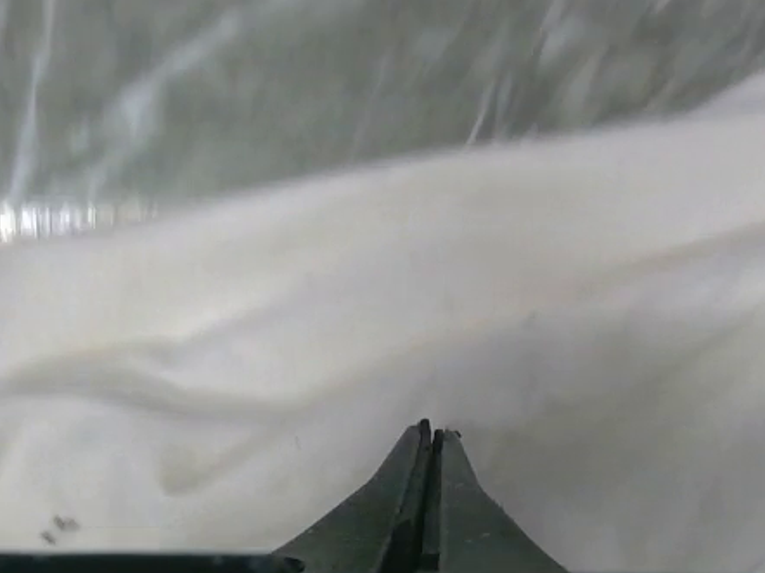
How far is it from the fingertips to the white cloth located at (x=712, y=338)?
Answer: 126mm
